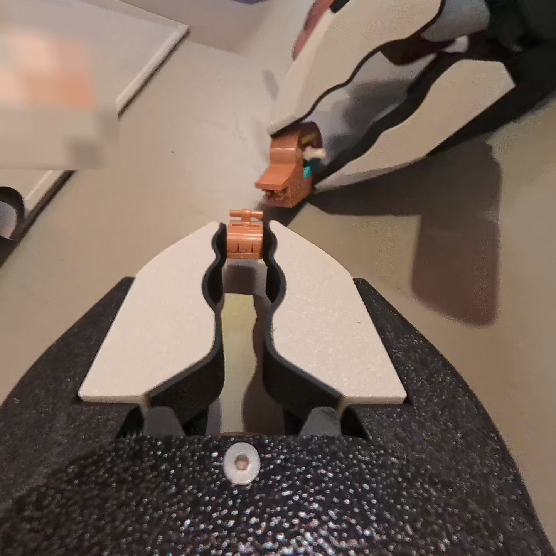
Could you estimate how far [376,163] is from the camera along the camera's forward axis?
0.517 feet

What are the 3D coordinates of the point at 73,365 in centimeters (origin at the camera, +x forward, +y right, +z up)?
(6.5, -4.5, -1.9)

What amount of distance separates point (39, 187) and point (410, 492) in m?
0.20

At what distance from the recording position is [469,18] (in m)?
0.14

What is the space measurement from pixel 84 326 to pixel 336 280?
0.07 m

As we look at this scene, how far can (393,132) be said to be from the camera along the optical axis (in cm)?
14.8

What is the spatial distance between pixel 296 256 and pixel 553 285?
6.94 inches

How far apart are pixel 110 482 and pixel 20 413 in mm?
26

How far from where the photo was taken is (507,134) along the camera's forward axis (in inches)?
9.10

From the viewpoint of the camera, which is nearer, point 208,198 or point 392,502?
point 392,502

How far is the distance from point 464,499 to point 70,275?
0.17 meters

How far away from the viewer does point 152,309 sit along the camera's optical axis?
0.08 metres

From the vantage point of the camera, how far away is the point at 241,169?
0.18 meters

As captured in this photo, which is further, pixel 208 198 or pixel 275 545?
pixel 208 198

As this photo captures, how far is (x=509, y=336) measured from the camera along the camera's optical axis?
0.599 feet

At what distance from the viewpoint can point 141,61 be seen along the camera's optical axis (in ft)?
0.64

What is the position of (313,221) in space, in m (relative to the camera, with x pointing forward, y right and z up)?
(0.183, 0.019, 0.035)

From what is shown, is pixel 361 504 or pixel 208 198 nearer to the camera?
pixel 361 504

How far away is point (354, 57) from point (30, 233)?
7.09 inches

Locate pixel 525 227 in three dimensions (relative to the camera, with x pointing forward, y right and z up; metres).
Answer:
(0.208, 0.150, 0.034)

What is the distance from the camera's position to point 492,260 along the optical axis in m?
0.20
